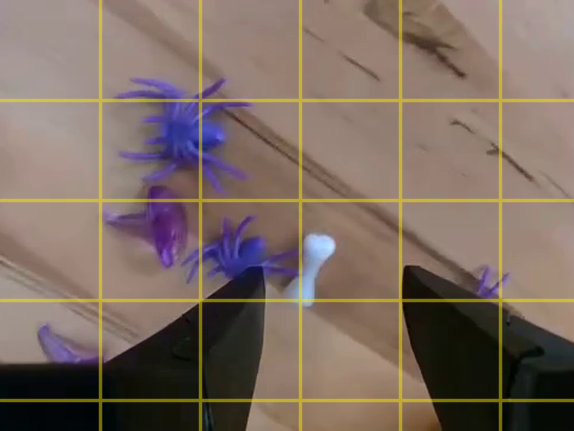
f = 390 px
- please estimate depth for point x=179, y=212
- 11.1 centimetres
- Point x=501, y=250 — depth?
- 11.4 centimetres
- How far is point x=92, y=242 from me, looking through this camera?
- 11.7 centimetres
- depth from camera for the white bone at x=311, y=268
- 11.7 centimetres
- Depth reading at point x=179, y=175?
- 10.6 centimetres
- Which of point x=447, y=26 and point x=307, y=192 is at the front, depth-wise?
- Point x=447, y=26
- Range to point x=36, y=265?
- 12.1 centimetres
